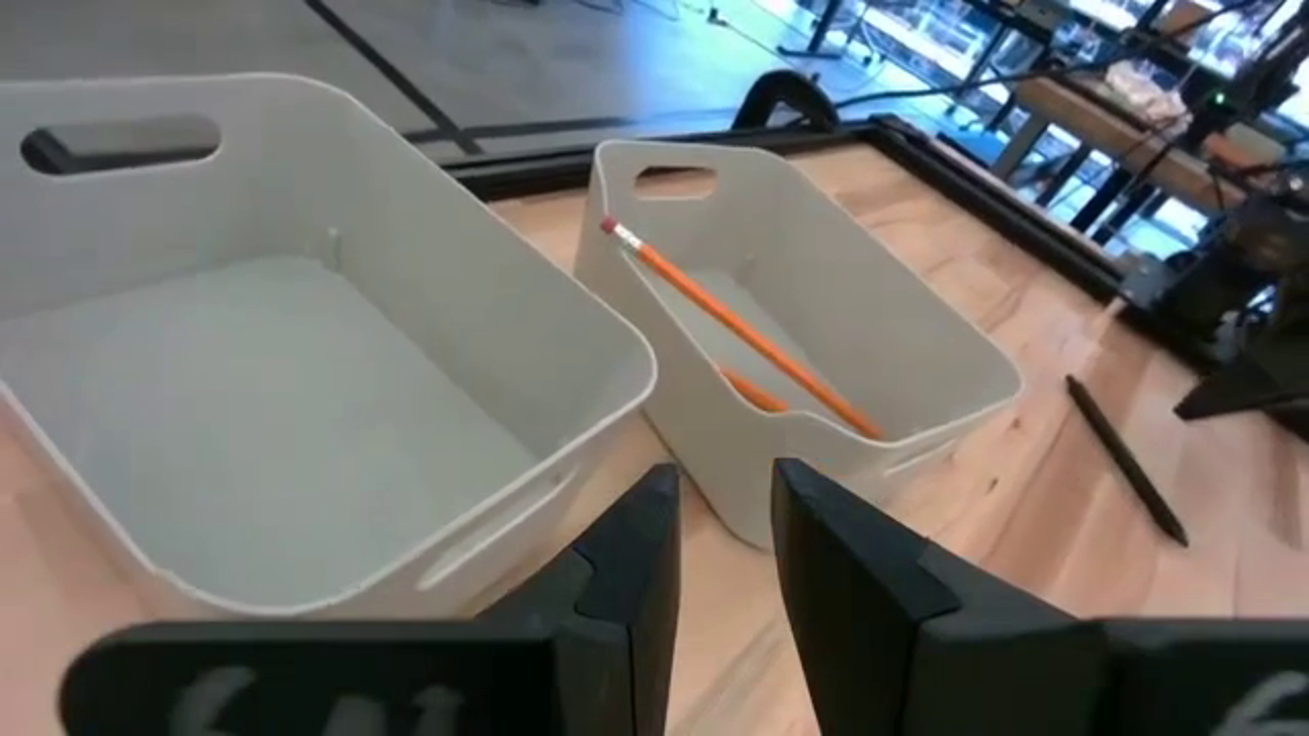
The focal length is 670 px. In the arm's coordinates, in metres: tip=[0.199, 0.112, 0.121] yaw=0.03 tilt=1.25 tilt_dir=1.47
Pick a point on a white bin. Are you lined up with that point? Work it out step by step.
White bin: pixel (320, 385)
Going straight down, the gripper lands: below the picture
Error right in the picture ≈ -0.101 m
Error up in the picture ≈ 0.120 m
Picture right, in the arm's axes = (cos(yaw), sin(yaw)) = (cos(0.03), sin(0.03)) = (1.000, 0.030)
Picture up, in the arm's axes = (-sin(yaw), cos(yaw)) = (-0.030, 1.000)
Move = error right × picture right + error up × picture up = -0.101 × (1.000, 0.030) + 0.120 × (-0.030, 1.000) = (-0.105, 0.117) m
Target = tip + move = (0.199, 0.112) + (-0.105, 0.117) = (0.094, 0.229) m
Length of the move = √((-0.105)² + 0.117²) = 0.157 m
Lined up (within 0.02 m)? 0.157 ≥ 0.02, so no
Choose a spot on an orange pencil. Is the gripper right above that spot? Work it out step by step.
Orange pencil: pixel (610, 225)
Going straight down, the gripper lands: below the picture
Error right in the picture ≈ -0.011 m
Error up in the picture ≈ 0.193 m
Picture right, in the arm's axes = (cos(yaw), sin(yaw)) = (cos(0.03), sin(0.03)) = (1.000, 0.030)
Picture up, in the arm's axes = (-sin(yaw), cos(yaw)) = (-0.030, 1.000)
Move = error right × picture right + error up × picture up = -0.011 × (1.000, 0.030) + 0.193 × (-0.030, 1.000) = (-0.017, 0.193) m
Target = tip + move = (0.199, 0.112) + (-0.017, 0.193) = (0.182, 0.305) m
Length of the move = √((-0.017)² + 0.193²) = 0.194 m
Lined up (within 0.02 m)? 0.194 ≥ 0.02, so no
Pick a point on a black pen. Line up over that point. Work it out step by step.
Black pen: pixel (1166, 520)
Going straight down, the gripper lands: below the picture
Error right in the picture ≈ 0.366 m
Error up in the picture ≈ 0.179 m
Picture right, in the arm's axes = (cos(yaw), sin(yaw)) = (cos(0.03), sin(0.03)) = (1.000, 0.030)
Picture up, in the arm's axes = (-sin(yaw), cos(yaw)) = (-0.030, 1.000)
Move = error right × picture right + error up × picture up = 0.366 × (1.000, 0.030) + 0.179 × (-0.030, 1.000) = (0.361, 0.190) m
Target = tip + move = (0.199, 0.112) + (0.361, 0.190) = (0.560, 0.302) m
Length of the move = √(0.361² + 0.190²) = 0.408 m
Lined up already (within 0.02 m)? 0.408 ≥ 0.02, so no
